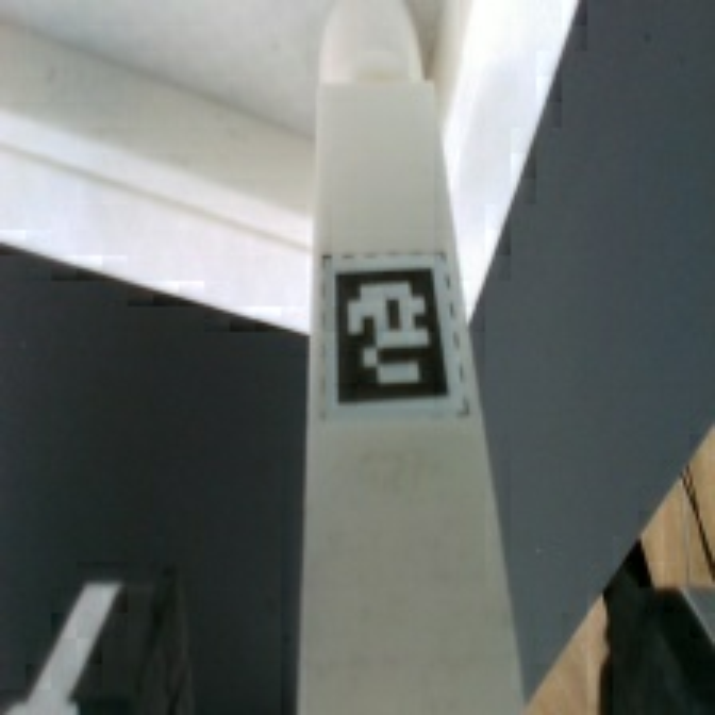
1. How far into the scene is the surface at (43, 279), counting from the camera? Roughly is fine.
8 in.
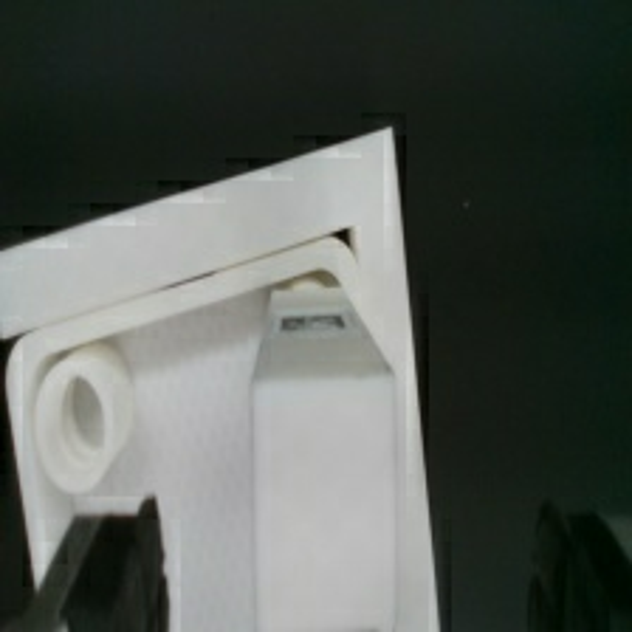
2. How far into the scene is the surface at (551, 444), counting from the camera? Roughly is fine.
9 in.
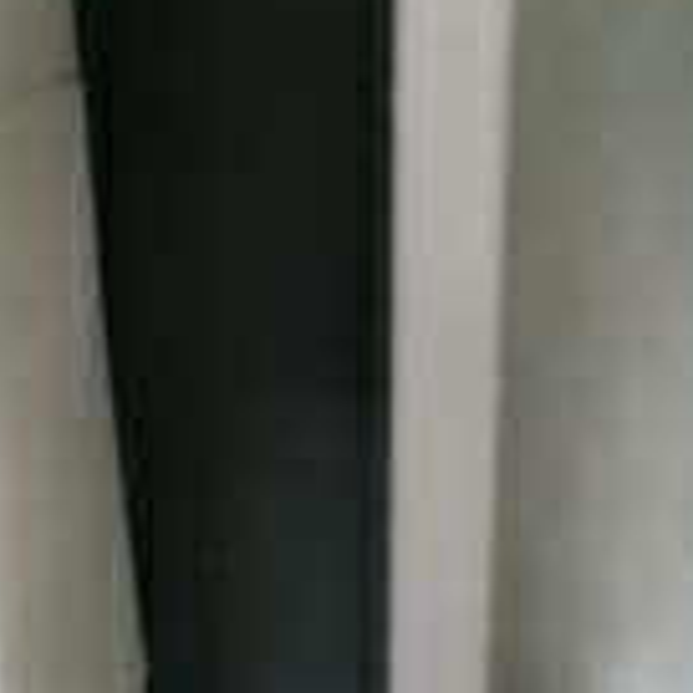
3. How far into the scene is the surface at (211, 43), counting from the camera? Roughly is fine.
4 in.
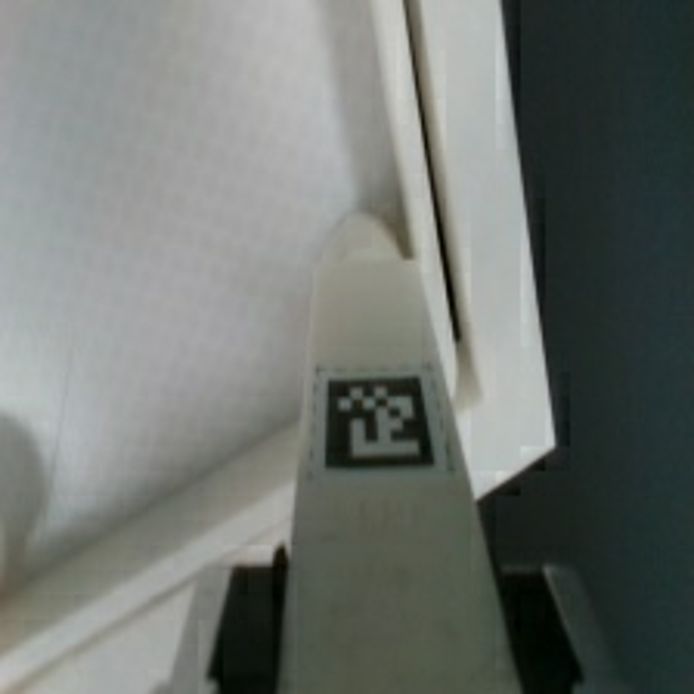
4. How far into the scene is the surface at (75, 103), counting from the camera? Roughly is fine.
6 in.
